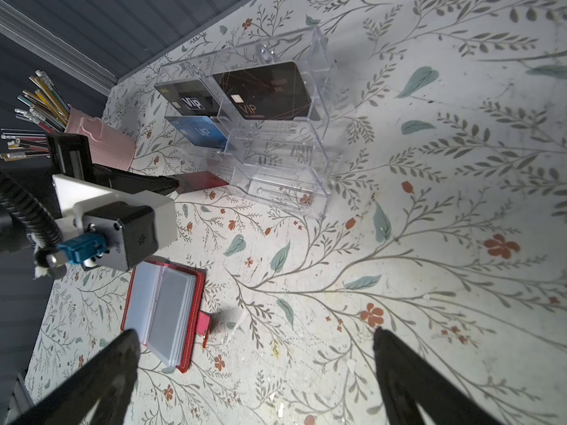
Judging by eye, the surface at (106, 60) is 57.0 centimeters from the camera.
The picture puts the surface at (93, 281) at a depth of 42.0 centimeters.
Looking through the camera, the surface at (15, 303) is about 49.3 centimeters away.
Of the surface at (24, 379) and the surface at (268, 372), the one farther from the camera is the surface at (24, 379).
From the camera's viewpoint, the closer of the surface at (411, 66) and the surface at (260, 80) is the surface at (260, 80).
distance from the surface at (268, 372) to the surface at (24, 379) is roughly 65.9 centimeters
